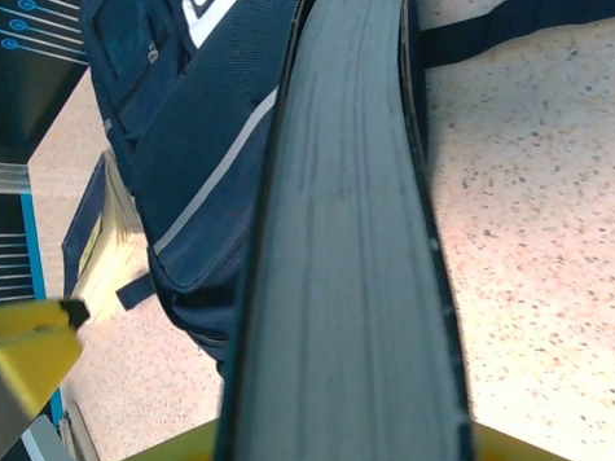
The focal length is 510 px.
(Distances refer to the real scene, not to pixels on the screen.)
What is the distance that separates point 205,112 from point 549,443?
306 millimetres

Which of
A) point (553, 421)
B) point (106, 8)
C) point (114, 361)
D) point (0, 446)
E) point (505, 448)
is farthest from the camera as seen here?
point (114, 361)

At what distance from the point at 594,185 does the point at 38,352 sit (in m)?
0.27

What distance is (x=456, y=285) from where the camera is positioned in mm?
295

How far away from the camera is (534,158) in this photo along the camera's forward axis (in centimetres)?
26.2

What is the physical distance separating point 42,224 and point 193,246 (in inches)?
21.49

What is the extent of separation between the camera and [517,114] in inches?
10.55

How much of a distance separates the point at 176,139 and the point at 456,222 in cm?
22.7

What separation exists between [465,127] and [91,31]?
0.41 metres

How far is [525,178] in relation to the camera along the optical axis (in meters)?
0.27

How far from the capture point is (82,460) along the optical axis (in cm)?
66.6

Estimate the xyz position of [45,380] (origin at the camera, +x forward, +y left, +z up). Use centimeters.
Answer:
(22.6, 11.4, -6.5)

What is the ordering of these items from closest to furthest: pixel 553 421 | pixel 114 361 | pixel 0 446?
pixel 0 446, pixel 553 421, pixel 114 361

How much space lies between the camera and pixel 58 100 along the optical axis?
0.76 m

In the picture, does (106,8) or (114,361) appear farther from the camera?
(114,361)

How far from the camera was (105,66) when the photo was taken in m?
0.51

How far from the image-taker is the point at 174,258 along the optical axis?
41.2cm

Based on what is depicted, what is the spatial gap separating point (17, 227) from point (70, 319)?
2.190 ft

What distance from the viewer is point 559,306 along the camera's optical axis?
0.25 meters

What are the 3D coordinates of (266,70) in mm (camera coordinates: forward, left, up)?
(332, 26, 104)

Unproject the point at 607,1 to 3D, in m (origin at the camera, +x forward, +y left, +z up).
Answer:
(0.235, -0.145, 0.110)

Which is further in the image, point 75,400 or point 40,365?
point 75,400

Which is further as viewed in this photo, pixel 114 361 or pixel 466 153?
pixel 114 361
